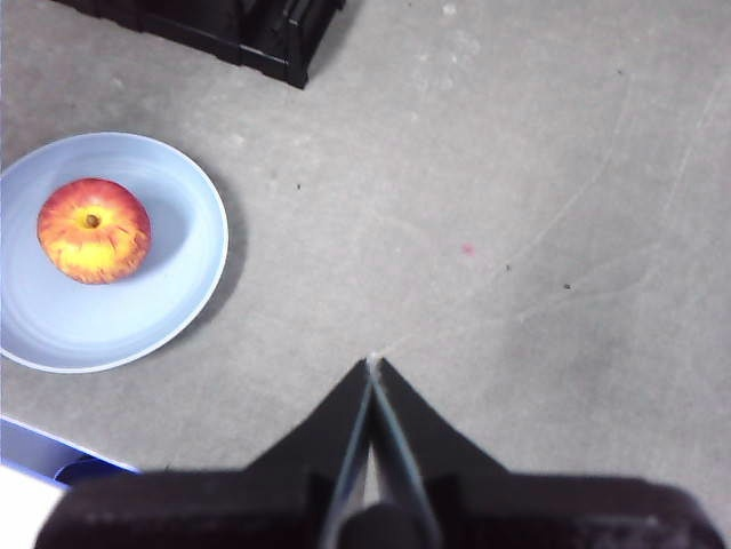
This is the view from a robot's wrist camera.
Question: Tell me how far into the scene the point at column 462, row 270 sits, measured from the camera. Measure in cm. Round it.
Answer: 44 cm

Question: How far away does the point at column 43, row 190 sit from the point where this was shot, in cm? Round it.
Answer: 42 cm

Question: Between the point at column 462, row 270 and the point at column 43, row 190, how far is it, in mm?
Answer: 348 mm

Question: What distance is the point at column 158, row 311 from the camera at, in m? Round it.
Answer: 0.41 m

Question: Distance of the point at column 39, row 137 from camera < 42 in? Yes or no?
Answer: yes

